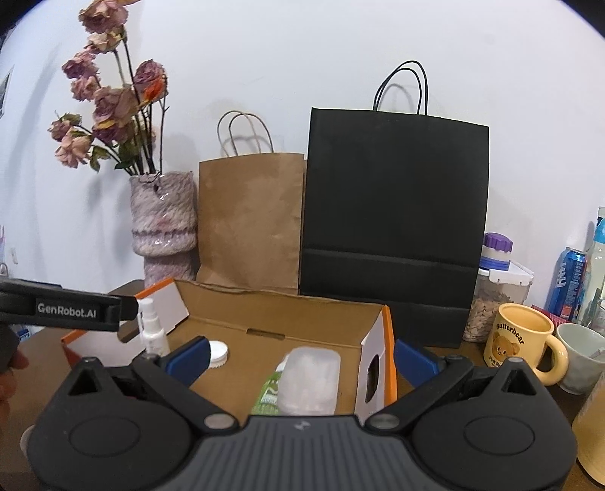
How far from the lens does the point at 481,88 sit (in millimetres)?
348

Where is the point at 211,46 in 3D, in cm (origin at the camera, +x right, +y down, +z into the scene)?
(-19.4, -48.0, 42.6)

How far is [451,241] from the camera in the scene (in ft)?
1.122

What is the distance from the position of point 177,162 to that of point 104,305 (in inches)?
19.11

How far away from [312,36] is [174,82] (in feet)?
1.032

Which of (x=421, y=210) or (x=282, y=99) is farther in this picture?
(x=282, y=99)

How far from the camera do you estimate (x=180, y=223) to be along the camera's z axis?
18.22 inches

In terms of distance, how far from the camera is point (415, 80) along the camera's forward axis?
14.87 inches

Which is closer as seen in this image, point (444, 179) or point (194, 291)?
point (444, 179)

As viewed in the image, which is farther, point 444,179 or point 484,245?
point 484,245

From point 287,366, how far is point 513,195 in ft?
1.598

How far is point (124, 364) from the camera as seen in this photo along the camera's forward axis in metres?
0.293

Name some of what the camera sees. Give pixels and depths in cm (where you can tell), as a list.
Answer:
- blue can [569,281]
- yellow bear mug [520,342]: 27.6 cm
- frosted plastic case [310,380]: 19.7 cm
- purple lid [498,242]: 33.4 cm

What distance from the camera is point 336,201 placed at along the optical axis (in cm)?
36.9

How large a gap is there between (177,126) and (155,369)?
58.8 cm

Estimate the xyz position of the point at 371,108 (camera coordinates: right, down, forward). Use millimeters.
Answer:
(116, -282, 411)

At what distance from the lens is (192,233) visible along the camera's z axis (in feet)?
1.634

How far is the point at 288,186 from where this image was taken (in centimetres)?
43.1
